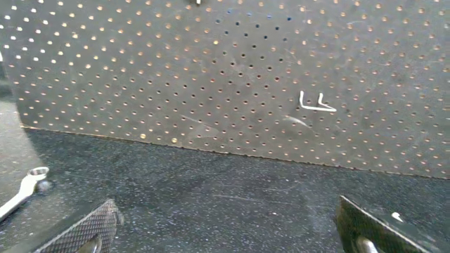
Relative to the pegboard at (178, 73), is the gripper on the right or the left in this photo?

right

Seen from the wrist camera, is moving the pegboard at (178, 73) toward the wrench at (36, 175) a move to the right or to the left?

left

On the screen, to get to the pegboard at (178, 73), which vertical direction does the wrench at (36, 175) need to take?

up

